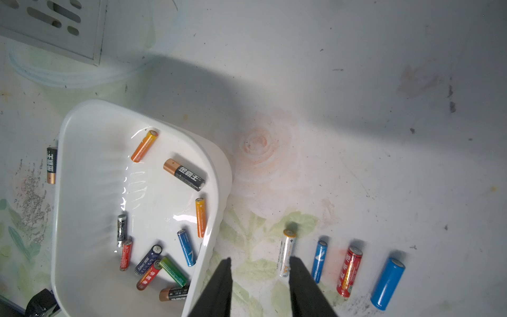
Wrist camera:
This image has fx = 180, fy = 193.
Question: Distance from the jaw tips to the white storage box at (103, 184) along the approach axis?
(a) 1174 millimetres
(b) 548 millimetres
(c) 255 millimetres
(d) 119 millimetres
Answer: (d)

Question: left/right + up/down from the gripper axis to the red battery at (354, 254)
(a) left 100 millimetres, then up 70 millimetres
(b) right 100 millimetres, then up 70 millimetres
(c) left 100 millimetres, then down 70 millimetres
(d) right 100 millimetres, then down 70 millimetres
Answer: (d)

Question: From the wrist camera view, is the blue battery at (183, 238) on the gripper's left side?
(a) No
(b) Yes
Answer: (b)

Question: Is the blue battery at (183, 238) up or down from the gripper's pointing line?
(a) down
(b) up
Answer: (a)

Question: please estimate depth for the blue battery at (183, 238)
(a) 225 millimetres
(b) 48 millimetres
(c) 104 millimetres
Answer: (a)

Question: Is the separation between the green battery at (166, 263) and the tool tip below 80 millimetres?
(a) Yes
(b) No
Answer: (b)

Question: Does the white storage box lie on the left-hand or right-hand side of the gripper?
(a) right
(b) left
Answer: (b)

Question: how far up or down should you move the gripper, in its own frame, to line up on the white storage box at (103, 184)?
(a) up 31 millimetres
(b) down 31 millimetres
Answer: (b)

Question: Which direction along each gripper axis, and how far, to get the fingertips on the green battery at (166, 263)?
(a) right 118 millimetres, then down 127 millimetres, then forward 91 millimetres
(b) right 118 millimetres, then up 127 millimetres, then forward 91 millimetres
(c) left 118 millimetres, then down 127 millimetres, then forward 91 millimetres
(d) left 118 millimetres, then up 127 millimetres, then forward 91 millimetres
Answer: (c)

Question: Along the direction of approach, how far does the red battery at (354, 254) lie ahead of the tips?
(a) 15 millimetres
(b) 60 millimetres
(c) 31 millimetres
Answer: (b)

